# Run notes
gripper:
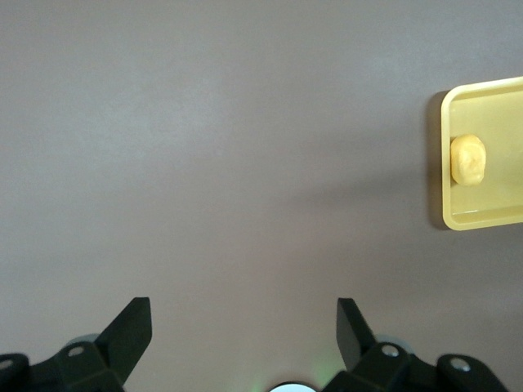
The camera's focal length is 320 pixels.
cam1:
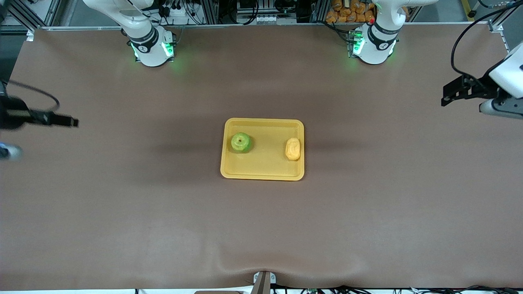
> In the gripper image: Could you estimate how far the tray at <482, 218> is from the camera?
58.6 centimeters.
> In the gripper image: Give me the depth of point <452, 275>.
61.8 centimeters.
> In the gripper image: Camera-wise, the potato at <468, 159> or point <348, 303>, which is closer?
Point <348, 303>.
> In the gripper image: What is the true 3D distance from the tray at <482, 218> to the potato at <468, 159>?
12.4 centimeters.
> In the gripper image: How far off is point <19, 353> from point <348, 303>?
80.1 centimeters.
